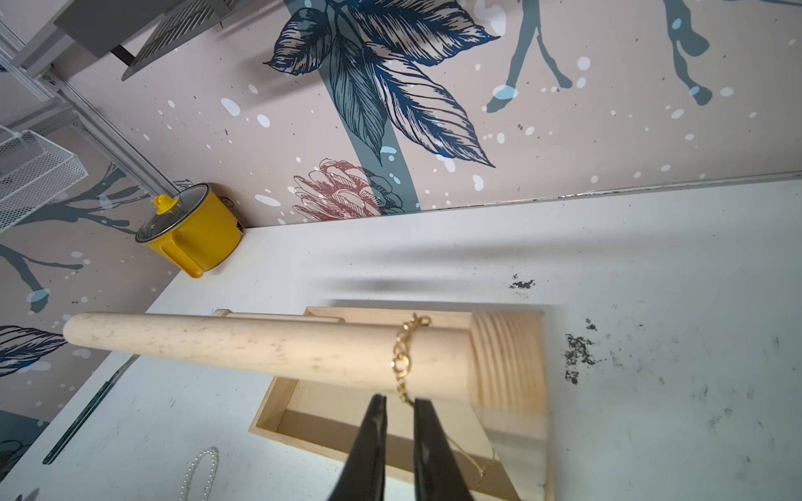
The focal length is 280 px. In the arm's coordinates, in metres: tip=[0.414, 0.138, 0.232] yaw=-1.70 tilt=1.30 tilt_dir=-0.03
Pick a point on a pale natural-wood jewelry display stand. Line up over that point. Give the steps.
Pale natural-wood jewelry display stand: pixel (324, 350)
Spot straight below the gripper: (400, 407)
Error right in the picture ≈ -0.014 m
Error up in the picture ≈ 0.007 m
Picture right, in the arm's axes = (cos(yaw), sin(yaw)) = (cos(-1.70), sin(-1.70)) = (-0.129, -0.992)
Picture up, in the arm's axes = (-sin(yaw), cos(yaw)) = (0.992, -0.129)
Move = error right × picture right + error up × picture up = -0.014 × (-0.129, -0.992) + 0.007 × (0.992, -0.129) = (0.009, 0.013) m
Goal = tip + move = (0.414, 0.138) + (0.009, 0.013) = (0.423, 0.151) m
Length of the move = √(0.009² + 0.013²) = 0.016 m
Lined up before moving (within 0.02 m)? 0.016 < 0.02, so yes
